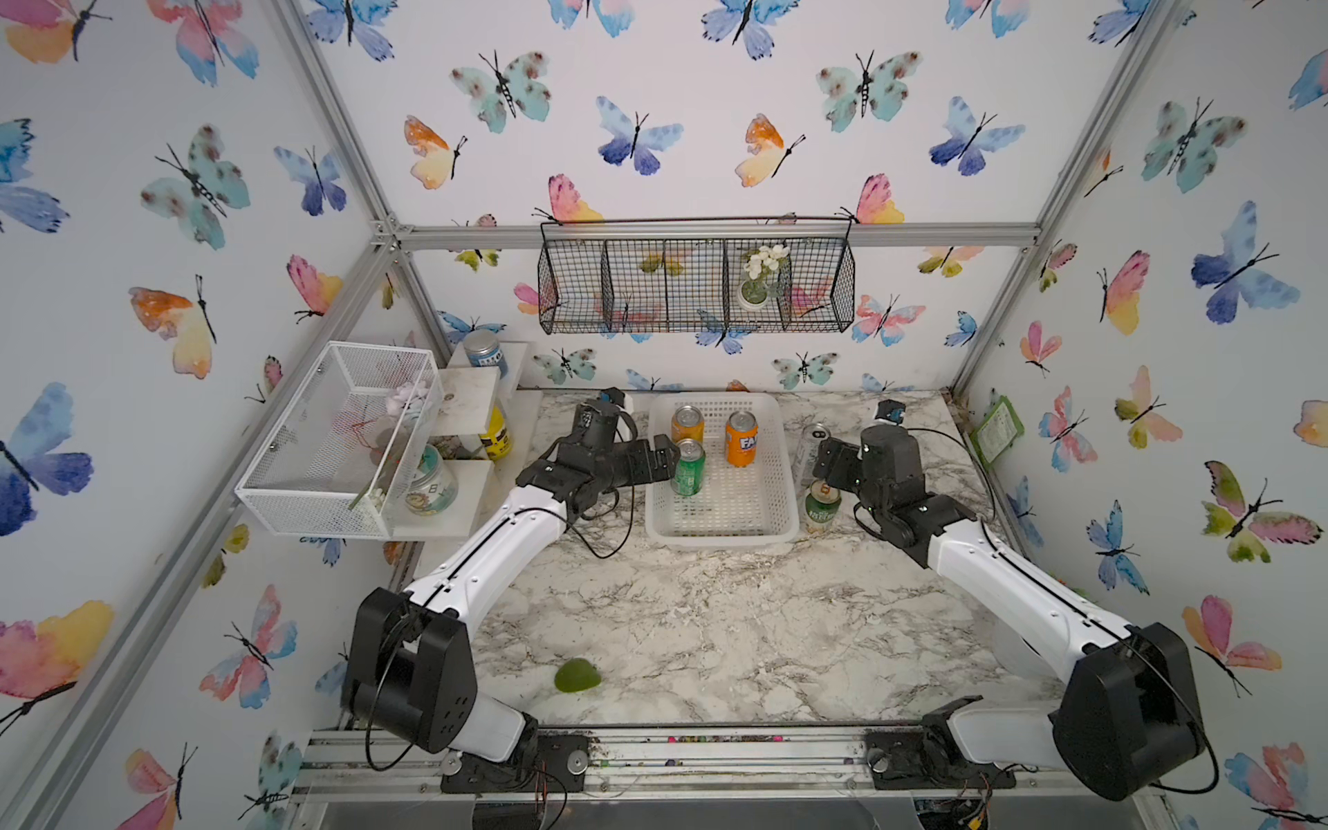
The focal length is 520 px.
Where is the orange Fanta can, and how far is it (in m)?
(741, 427), 1.016 m
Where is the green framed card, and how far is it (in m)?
(1002, 425), 1.103 m
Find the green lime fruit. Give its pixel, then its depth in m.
(582, 671), 0.821 m
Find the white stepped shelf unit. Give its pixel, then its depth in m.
(508, 391), 1.021 m
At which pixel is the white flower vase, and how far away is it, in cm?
(764, 268), 90.9 cm
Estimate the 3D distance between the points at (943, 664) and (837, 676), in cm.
17.6
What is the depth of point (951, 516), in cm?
60.1
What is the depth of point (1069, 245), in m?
0.912
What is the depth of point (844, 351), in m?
1.180
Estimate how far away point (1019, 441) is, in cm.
106.6
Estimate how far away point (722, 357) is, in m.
1.177
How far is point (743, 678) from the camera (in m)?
0.831
